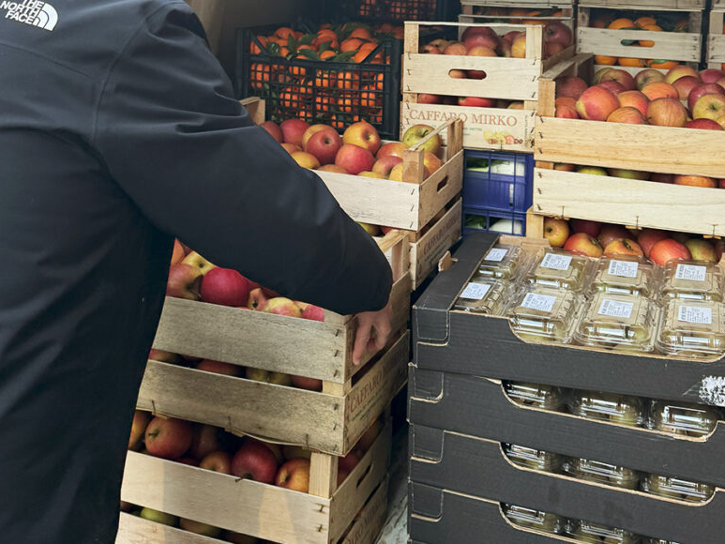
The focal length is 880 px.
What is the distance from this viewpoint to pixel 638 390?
1.86m

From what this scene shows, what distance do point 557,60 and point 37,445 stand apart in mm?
2397

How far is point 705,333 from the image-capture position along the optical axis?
6.09 feet

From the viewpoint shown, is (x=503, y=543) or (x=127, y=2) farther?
(x=503, y=543)

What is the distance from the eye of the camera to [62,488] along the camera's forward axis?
1427 mm

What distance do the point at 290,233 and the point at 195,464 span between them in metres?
1.18

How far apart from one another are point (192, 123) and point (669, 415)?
122cm

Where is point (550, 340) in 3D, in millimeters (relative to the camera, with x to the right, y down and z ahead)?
(415, 150, 1937)

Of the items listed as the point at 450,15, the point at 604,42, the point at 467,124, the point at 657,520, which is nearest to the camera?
the point at 657,520

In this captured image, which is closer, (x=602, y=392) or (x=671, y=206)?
(x=602, y=392)

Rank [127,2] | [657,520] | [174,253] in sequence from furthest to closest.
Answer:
[174,253] → [657,520] → [127,2]

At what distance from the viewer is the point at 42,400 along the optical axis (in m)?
1.34

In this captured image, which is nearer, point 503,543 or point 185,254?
point 503,543

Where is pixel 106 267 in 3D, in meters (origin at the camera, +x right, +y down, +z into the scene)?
(-0.41, -0.01, 1.40)

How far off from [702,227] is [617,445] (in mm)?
856

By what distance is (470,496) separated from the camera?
2.06 metres

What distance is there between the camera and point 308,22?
166 inches

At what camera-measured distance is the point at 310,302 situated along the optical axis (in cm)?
158

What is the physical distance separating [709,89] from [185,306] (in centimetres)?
190

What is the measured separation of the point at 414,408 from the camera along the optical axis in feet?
6.80

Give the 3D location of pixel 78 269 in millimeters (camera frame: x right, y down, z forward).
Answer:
(-434, -4, 1341)

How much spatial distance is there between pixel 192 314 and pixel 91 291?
2.66ft

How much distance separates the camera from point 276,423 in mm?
2144
